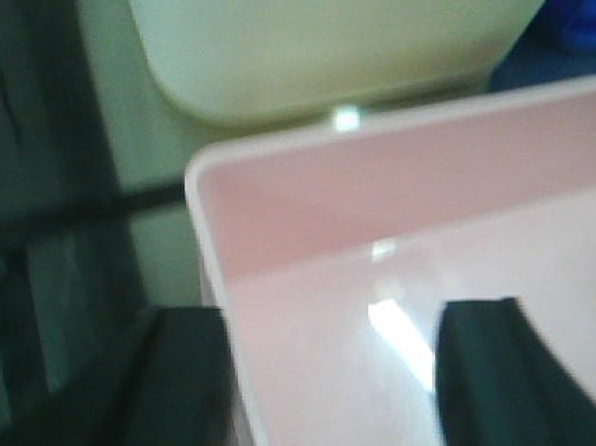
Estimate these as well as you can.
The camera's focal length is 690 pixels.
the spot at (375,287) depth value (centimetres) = 34
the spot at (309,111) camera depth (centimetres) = 39
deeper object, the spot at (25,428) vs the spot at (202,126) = spot at (202,126)
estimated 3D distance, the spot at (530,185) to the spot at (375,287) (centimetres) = 10
